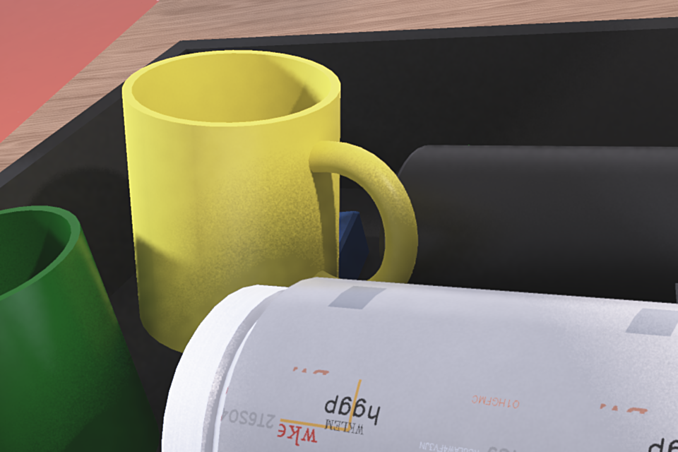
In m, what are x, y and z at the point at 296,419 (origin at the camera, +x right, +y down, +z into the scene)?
(-0.009, 0.042, 0.262)

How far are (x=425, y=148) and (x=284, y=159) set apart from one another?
0.224 ft

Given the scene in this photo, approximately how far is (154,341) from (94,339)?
0.10 meters

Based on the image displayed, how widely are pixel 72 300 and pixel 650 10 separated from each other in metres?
0.41

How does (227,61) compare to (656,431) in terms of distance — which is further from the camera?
(227,61)

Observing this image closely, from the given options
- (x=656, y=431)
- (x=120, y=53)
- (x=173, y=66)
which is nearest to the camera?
(x=656, y=431)

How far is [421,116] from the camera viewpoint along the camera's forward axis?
51.2cm

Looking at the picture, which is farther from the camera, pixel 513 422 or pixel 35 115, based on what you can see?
pixel 35 115

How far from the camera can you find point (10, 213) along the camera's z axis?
40.6 centimetres

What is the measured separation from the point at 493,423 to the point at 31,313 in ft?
0.56

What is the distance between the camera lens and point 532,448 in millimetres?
234

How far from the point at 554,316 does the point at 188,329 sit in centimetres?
16.7

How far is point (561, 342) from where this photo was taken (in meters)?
0.25

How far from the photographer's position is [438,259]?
38.9 centimetres

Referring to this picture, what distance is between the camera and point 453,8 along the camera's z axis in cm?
74.5

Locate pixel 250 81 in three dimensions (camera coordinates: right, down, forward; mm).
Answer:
(-31, -51, 420)

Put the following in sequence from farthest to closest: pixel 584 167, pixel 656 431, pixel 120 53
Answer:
pixel 120 53 > pixel 584 167 > pixel 656 431

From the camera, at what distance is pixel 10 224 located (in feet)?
1.34

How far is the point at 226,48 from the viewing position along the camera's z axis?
0.54 metres

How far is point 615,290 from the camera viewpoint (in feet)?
1.18

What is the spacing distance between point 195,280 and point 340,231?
10.2cm

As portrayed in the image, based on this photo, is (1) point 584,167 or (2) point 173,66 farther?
(2) point 173,66

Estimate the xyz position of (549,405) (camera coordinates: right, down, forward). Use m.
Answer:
(0.042, 0.035, 0.236)
